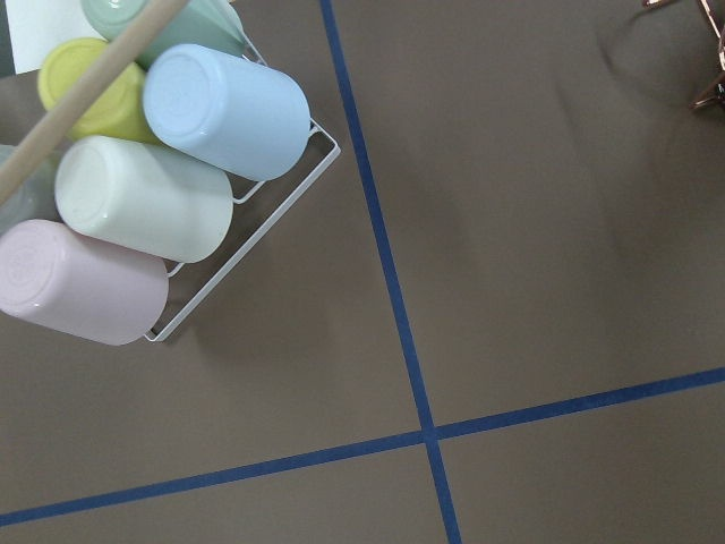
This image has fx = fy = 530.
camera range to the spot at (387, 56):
43.9 cm
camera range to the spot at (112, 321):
33.3 cm
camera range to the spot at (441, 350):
40.8 cm
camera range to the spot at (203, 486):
42.7 cm
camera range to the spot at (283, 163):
34.5 cm
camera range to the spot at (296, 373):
42.4 cm
